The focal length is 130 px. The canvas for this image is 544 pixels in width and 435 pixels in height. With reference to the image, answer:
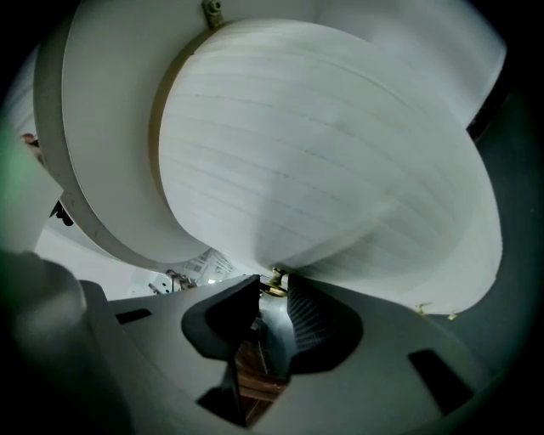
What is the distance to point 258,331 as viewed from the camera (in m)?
1.653

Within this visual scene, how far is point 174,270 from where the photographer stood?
2.716 meters
